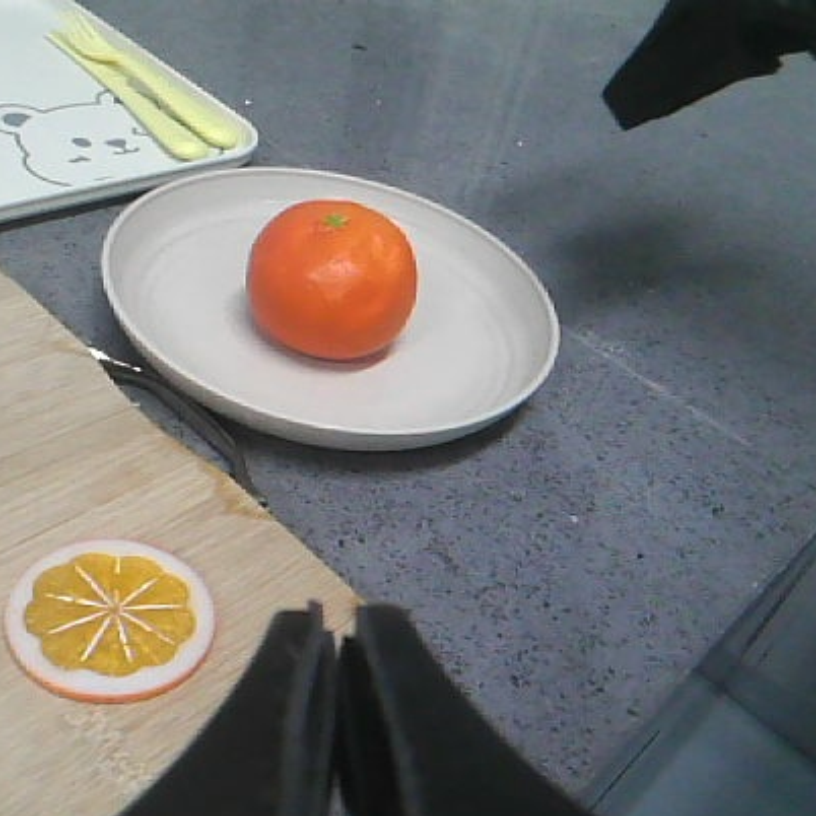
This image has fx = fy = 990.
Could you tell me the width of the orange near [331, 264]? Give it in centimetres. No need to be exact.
7
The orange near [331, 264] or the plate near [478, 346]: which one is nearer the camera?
orange
